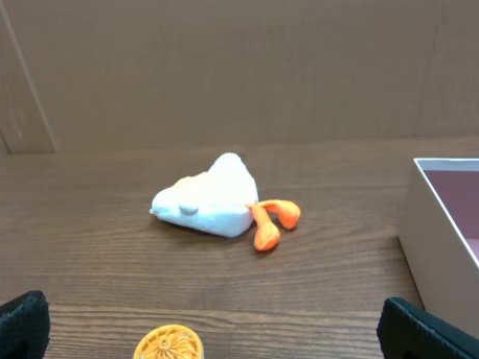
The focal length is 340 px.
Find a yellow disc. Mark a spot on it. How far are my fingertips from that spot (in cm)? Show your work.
Where the fingertips would meet: pixel (213, 309), depth: about 9.5 cm
Yellow disc: pixel (167, 353), depth: about 24.3 cm
Forward = object depth - fingertip depth = 24.3 - 9.5 = 14.8 cm
Right of the fingertips: about -3.4 cm
Down from the fingertips: about 8.4 cm
Distance = sqrt(forward^2 + right^2 + down^2) = sqrt(14.8^2 + (-3.4)^2 + 8.4^2) = 17.4 cm
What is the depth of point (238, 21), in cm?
51.4
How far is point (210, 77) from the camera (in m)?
0.56
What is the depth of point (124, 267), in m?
0.36
